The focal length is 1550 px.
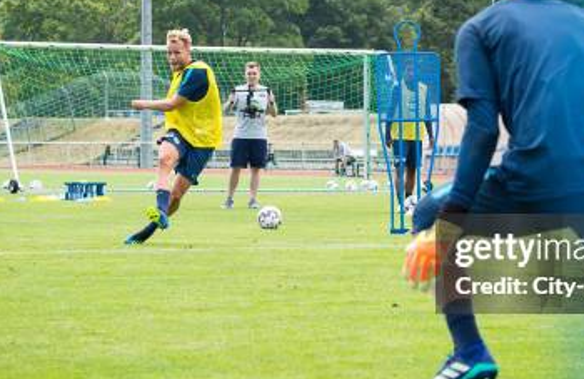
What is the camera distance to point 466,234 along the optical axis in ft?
18.9

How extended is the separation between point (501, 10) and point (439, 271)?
999mm

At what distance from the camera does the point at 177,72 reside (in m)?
15.7

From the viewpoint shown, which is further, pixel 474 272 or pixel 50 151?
pixel 50 151

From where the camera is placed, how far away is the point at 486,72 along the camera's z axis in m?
5.67

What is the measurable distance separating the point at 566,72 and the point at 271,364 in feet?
8.03

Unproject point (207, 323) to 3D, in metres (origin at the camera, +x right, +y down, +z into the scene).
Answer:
(-0.49, 0.77, 8.99)

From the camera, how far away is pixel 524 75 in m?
5.62

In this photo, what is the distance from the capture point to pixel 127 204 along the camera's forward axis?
948 inches

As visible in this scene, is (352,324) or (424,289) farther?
(352,324)

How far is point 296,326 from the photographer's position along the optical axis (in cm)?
878

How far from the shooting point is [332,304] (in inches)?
388

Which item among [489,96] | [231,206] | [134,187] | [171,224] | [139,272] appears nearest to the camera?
[489,96]

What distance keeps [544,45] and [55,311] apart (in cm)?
482

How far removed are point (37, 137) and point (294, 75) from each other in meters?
10.5

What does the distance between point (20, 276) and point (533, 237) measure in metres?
6.65

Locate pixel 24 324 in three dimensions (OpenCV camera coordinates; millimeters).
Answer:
(-1532, 773, 8967)

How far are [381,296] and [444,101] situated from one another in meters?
65.4

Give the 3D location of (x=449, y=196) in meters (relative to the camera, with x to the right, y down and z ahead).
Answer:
(0.58, 0.02, 5.70)

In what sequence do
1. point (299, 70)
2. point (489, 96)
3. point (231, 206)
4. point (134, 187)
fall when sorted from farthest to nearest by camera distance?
point (299, 70) > point (134, 187) > point (231, 206) > point (489, 96)

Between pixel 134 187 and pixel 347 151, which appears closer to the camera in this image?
pixel 134 187

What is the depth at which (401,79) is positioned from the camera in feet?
50.7

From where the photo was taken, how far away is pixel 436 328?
873 centimetres
